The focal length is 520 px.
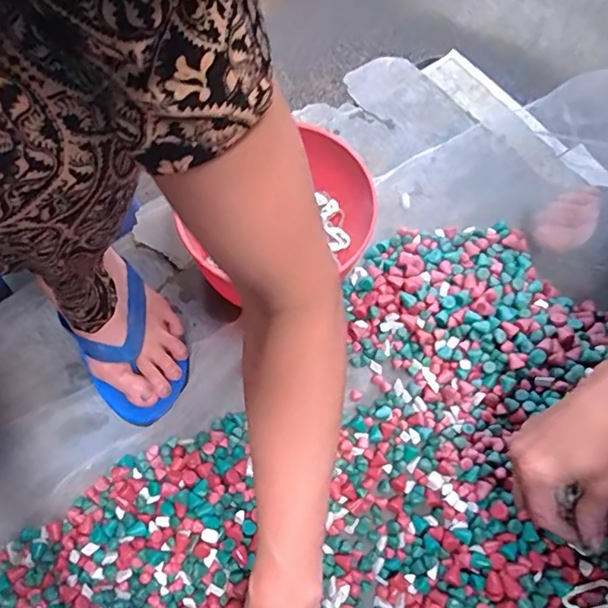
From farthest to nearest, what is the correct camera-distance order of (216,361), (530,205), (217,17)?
1. (530,205)
2. (216,361)
3. (217,17)

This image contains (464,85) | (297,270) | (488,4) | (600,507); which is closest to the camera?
(297,270)

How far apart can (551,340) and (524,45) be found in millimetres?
604

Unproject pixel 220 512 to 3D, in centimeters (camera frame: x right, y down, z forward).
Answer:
(-7.8, 19.2, 45.2)

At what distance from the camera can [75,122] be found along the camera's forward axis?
0.17m

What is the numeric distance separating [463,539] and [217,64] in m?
0.44

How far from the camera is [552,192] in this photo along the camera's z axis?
0.64 metres

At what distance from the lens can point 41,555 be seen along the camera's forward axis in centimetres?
43.1

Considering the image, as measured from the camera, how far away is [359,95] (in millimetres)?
677

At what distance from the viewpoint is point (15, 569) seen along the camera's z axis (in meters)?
0.43

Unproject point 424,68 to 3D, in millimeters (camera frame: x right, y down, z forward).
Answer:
(151, -302, 724)

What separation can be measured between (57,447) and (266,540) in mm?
269

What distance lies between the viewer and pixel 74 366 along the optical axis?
1.689 ft

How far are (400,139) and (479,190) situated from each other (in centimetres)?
11.3

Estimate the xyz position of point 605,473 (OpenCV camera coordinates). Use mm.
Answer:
(204, 118, 370)

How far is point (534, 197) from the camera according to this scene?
2.067 feet

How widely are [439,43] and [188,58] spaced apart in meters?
0.86

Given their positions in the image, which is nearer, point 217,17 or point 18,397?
point 217,17

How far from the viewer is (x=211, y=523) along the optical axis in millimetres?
445

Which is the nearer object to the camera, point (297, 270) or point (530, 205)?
point (297, 270)

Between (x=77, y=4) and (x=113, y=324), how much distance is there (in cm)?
38.1

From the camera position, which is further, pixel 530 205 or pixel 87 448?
pixel 530 205

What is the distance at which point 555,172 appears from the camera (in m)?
0.66
